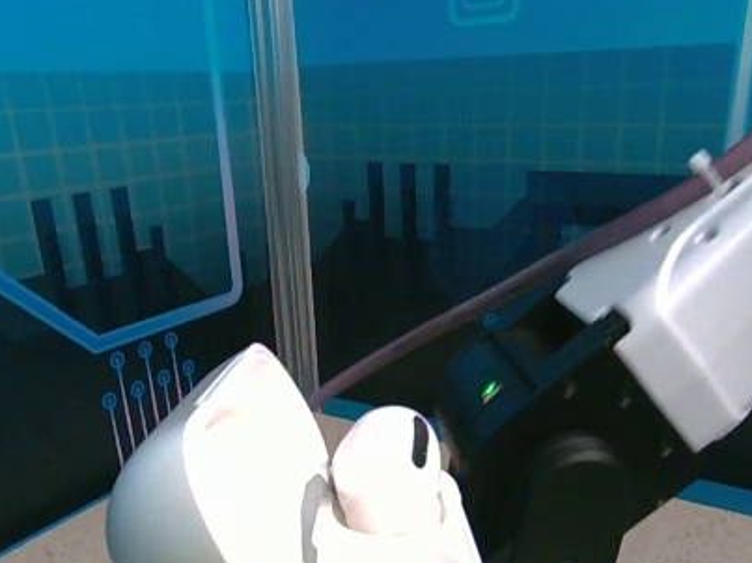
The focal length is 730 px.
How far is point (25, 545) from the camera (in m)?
0.66
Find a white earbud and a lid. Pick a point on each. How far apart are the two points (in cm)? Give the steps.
White earbud: pixel (387, 465), depth ≈ 8.9 cm
Lid: pixel (217, 493), depth ≈ 6.1 cm
Offset in the image plane ≈ 1.4 cm
Depth offset = 8.9 - 6.1 = 2.8 cm
Total distance = sqrt(offset in the image plane^2 + depth offset^2) = sqrt(1.4^2 + 2.8^2) = 3.1 cm
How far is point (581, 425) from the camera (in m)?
0.21
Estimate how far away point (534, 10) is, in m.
0.69
